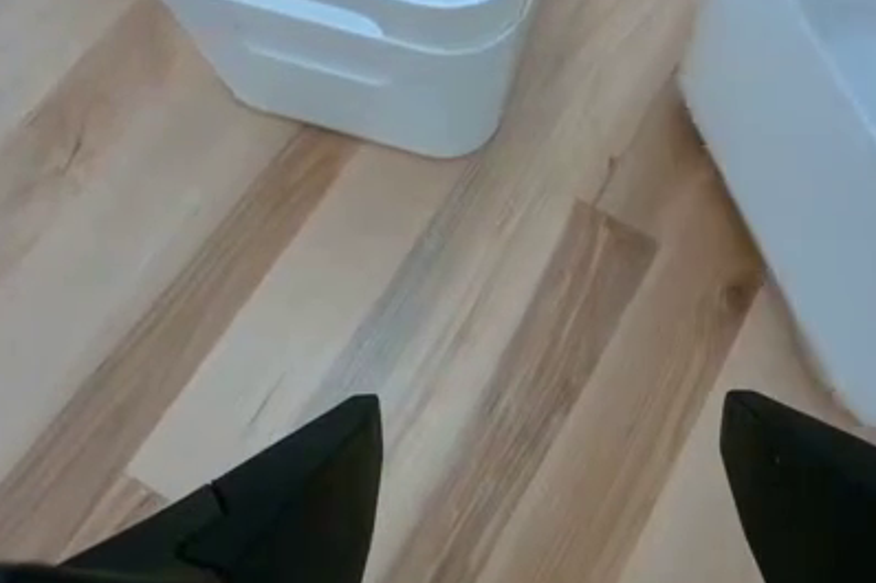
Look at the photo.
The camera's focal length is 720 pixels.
Query: Needed: the hand-frame displacement taking the fingertips to the white basket at (351,1).
Result: left by 5.2 cm, then up by 6.8 cm, then forward by 13.7 cm
